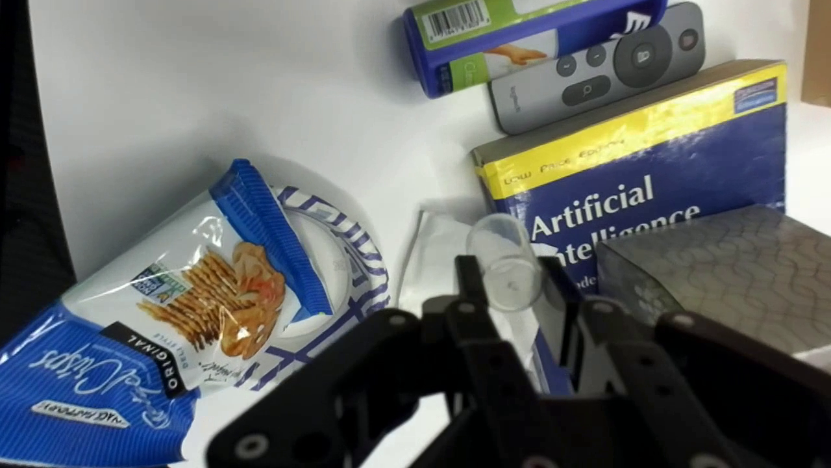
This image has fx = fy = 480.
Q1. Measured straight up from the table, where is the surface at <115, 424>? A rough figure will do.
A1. 3 inches

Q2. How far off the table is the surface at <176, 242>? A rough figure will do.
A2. 3 inches

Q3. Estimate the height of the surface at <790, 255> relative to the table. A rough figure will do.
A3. 4 inches

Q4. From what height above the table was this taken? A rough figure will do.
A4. 12 inches

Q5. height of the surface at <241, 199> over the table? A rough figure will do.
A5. 2 inches

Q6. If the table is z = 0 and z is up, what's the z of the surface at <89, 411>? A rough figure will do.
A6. 3 inches

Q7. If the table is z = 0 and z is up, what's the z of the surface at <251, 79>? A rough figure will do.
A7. 0 inches

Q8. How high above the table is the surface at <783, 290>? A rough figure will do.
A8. 5 inches

